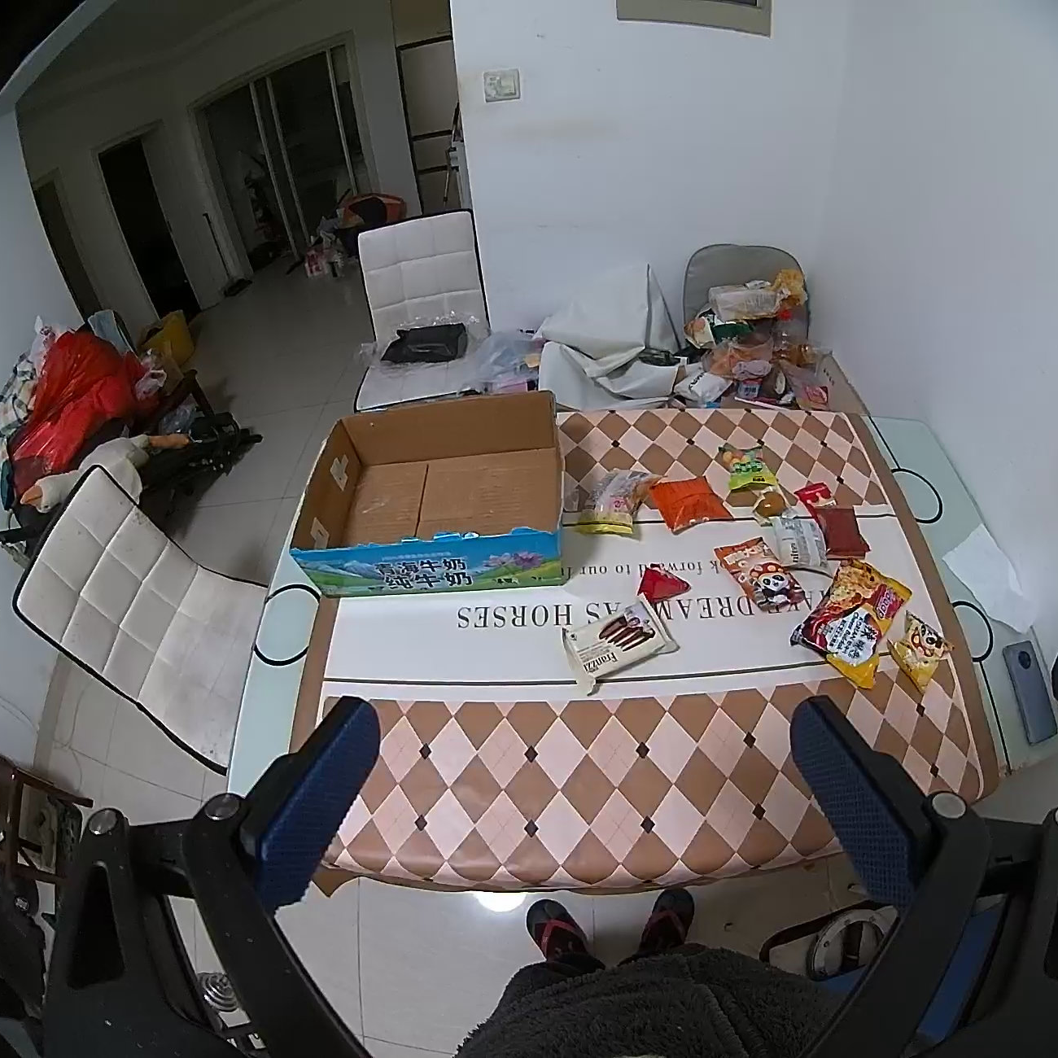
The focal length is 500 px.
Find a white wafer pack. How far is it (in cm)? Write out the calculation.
Location: (618, 644)
Endpoints: (569, 665), (660, 619)
Apparent size = √((660 − 569)² + (665 − 619)²) = 102 px
Actual size ≈ 11.3 cm
Depth = focal length × actual size ÷ apparent size = 500 × 11.3 ÷ 102 = 55.4 cm
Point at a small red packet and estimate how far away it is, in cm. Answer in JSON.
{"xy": [662, 584], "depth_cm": 59.8}
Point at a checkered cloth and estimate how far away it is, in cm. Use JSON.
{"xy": [581, 766], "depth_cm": 49.1}
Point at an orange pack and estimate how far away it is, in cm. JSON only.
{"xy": [688, 503], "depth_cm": 67.2}
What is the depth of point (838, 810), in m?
0.086
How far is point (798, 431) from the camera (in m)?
0.780
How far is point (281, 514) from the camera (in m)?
1.642
